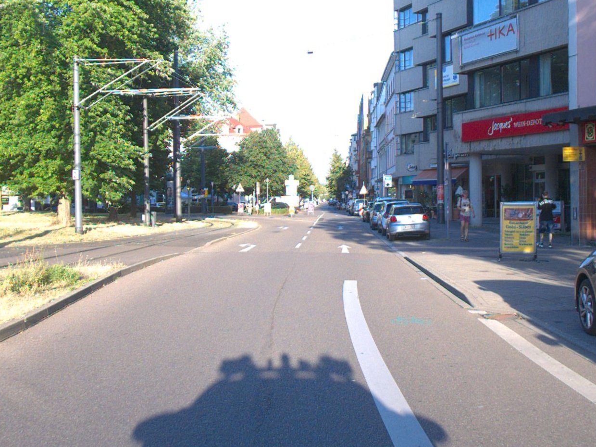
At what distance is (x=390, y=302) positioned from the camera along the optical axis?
40.2ft

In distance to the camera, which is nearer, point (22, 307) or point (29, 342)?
point (29, 342)

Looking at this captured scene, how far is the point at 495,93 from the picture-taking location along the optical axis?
39.8 meters

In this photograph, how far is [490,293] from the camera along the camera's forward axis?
41.0ft

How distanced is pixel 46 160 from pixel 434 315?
29.5 metres

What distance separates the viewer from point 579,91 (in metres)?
23.9

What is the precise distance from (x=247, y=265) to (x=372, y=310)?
8421 millimetres

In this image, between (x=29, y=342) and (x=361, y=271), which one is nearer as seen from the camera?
(x=29, y=342)

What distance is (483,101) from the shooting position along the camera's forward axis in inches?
1538

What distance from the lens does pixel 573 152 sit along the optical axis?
77.4 ft

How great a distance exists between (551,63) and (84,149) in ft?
68.4

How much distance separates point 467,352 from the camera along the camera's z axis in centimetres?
811

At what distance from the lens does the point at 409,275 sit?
16698 millimetres

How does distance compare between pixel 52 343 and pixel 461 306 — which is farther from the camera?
pixel 461 306

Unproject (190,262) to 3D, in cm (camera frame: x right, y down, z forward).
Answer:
(-281, 97, 2022)

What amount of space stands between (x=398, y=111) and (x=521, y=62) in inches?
1549

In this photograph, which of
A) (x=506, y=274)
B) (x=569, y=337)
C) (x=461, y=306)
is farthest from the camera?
(x=506, y=274)

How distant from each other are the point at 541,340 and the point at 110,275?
351 inches

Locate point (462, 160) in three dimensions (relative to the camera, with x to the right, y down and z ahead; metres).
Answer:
(9.97, -3.62, 47.18)

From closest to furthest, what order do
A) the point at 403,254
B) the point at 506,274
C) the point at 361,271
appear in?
the point at 506,274
the point at 361,271
the point at 403,254

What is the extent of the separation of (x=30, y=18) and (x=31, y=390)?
91.8ft

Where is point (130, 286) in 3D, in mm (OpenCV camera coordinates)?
(-3065, 1100, 14208)

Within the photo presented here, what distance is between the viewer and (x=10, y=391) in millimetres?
6255
